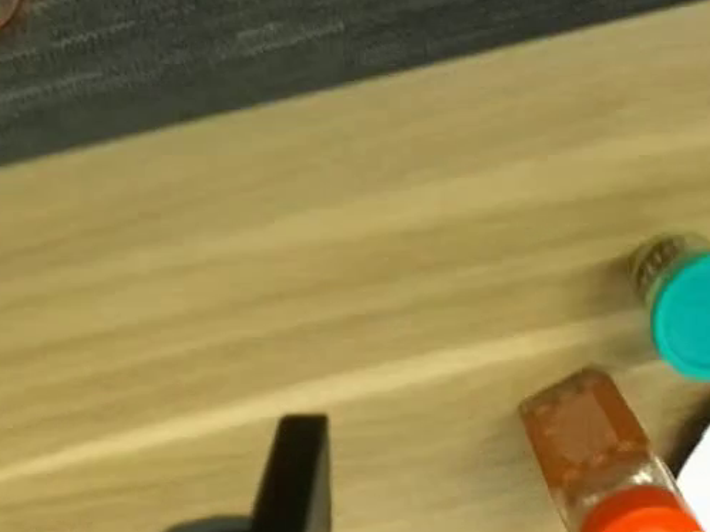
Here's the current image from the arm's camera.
The table seen at 141,261 lies at roughly 424 mm from the camera.
The spot at pixel 14,17 lies at roughly 1494 mm from the camera.
The spot at pixel 27,319 lies at roughly 432 mm from the camera.
The spot at pixel 525,426 lies at roughly 436 mm from the camera.
The spot at pixel 165,202 lies at roughly 417 mm from the camera.
